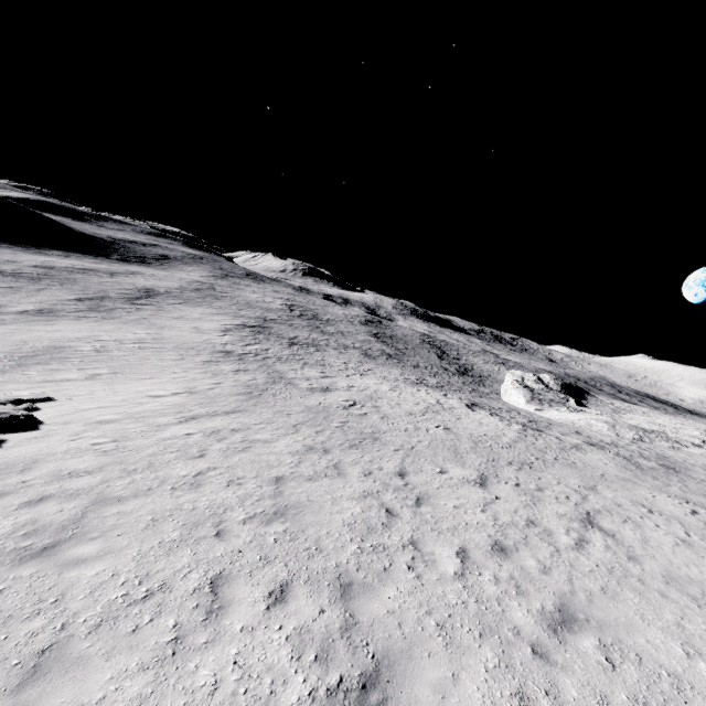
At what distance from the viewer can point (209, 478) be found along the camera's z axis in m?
9.46

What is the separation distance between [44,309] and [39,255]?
43.6 metres

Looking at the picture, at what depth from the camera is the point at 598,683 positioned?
5082 millimetres

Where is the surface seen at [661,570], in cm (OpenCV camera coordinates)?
(729, 515, 834)

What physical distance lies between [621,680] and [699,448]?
41757mm

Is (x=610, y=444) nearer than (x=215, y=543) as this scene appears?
No

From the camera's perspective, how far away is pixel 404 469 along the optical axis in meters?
12.2

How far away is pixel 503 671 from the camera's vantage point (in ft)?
16.5

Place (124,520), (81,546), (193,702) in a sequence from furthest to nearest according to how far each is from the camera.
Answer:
(124,520), (81,546), (193,702)

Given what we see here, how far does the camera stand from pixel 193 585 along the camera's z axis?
5.82 meters

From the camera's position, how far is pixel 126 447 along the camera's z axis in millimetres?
10906

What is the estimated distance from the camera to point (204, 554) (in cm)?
657

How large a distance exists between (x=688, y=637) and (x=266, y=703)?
7.33 meters

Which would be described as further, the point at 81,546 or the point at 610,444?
the point at 610,444

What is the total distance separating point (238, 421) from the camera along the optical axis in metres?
14.7

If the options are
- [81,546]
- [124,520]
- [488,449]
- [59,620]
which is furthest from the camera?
[488,449]

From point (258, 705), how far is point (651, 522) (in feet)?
41.9

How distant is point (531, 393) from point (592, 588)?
44320 millimetres

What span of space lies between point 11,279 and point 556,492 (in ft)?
215

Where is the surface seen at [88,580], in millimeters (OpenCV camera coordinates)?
(-4245, 3660, 5672)

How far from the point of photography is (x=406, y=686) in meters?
4.60

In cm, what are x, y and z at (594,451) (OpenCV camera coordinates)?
(1425, 584, 2088)

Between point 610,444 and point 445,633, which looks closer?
point 445,633
